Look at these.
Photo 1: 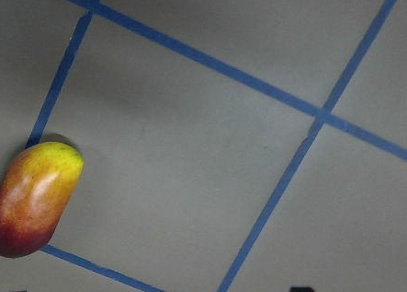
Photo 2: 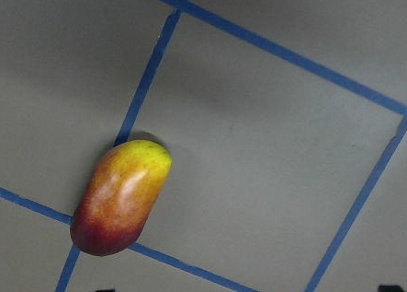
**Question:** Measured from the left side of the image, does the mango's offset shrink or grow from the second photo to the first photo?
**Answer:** Shrink

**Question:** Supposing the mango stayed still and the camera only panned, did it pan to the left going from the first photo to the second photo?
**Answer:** Yes

